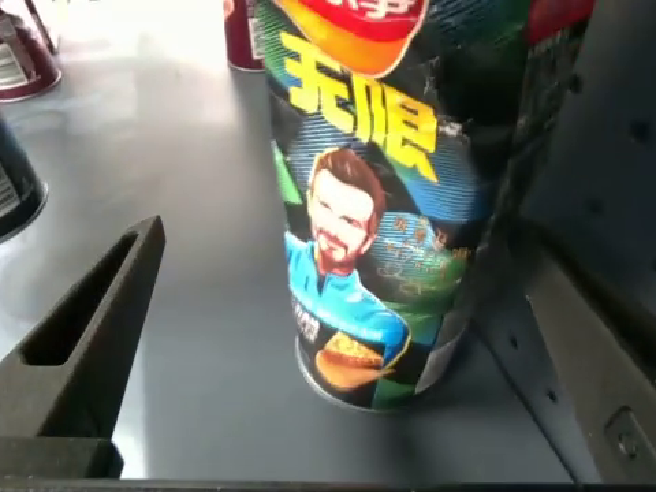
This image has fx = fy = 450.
(1) What distance separates pixel [49, 390] from the camera? (in cm)
Solution: 6.8 cm
(2) Can you estimate how far pixel [60, 112] is from pixel [49, 390]? (in cm)
Solution: 38.2 cm
(3) Which is closer: pixel [178, 286], pixel [49, 137]?
Solution: Pixel [178, 286]
